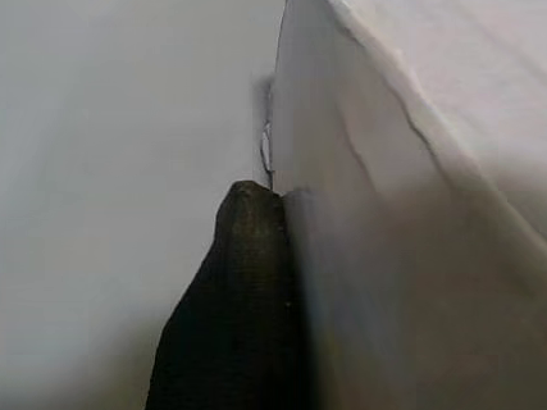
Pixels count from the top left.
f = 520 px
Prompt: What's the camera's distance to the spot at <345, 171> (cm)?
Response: 6.6

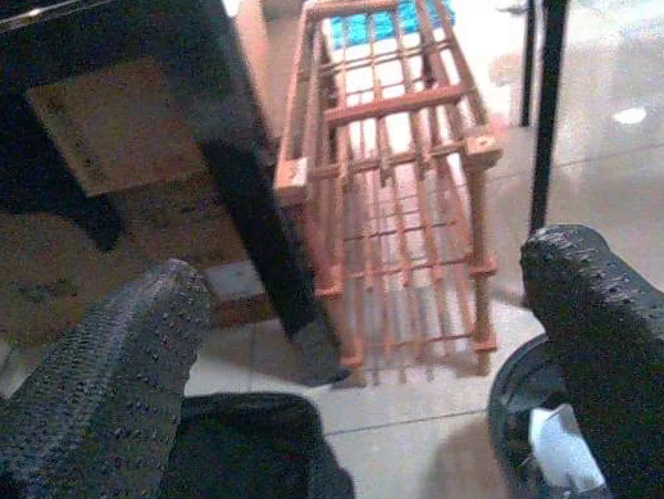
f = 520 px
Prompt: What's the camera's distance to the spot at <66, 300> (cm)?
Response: 92.6

